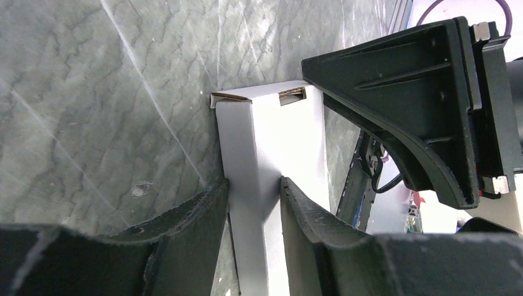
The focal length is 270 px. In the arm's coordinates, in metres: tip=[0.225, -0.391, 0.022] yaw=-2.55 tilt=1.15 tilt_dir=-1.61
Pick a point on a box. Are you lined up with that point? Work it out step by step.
Box: at (269, 115)
Going straight down, the gripper lands at: (249, 180)
Error right in the picture ≈ -0.003 m
Error up in the picture ≈ 0.036 m
Picture right, in the arm's axes = (cos(yaw), sin(yaw)) = (cos(-2.55), sin(-2.55)) = (-0.830, -0.558)
Picture up, in the arm's axes = (-sin(yaw), cos(yaw)) = (0.558, -0.830)
Move = error right · picture right + error up · picture up = -0.003 · (-0.830, -0.558) + 0.036 · (0.558, -0.830) = (0.023, -0.028) m
New position = tip + move = (0.225, -0.391) + (0.023, -0.028) = (0.248, -0.419) m
Length of the move = √(0.023² + (-0.028)²) = 0.036 m
Lined up (within 0.02 m)? 0.036 ≥ 0.02, so no
